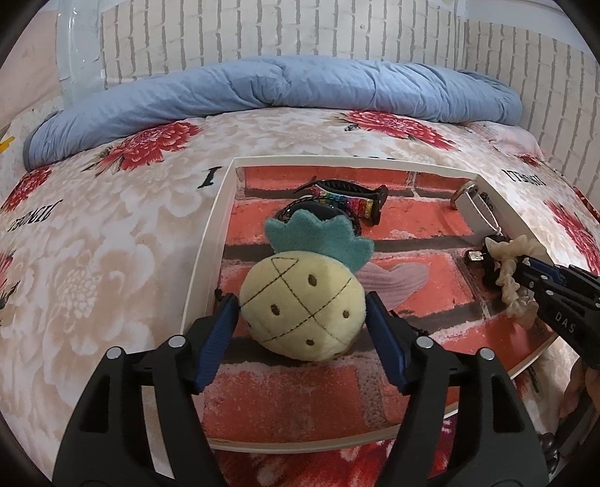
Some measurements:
* **pixel x=376, y=76 distance from lens:** 525 mm
* **viewer distance to pixel x=459, y=309:** 138 mm
* **more distant of pixel x=357, y=318 / pixel x=323, y=139:** pixel x=323, y=139
* **closer: pixel x=477, y=142 or pixel x=161, y=181:** pixel x=161, y=181
* **range pixel x=357, y=318 to pixel x=188, y=191:** 228 mm
